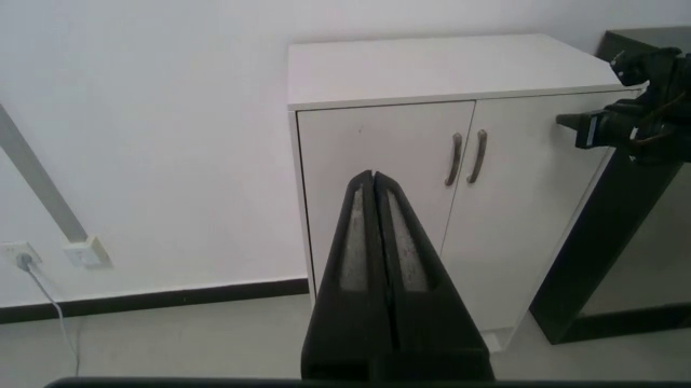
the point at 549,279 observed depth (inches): 34.0
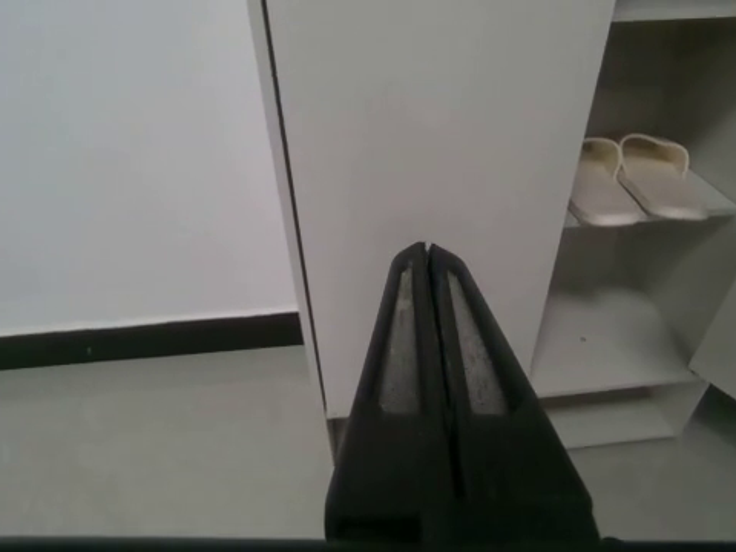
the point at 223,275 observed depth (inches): 28.4
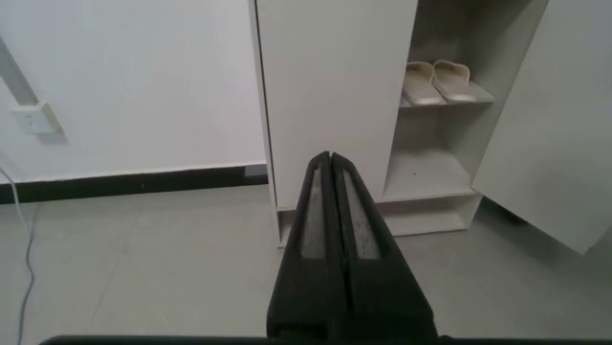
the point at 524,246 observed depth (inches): 29.0
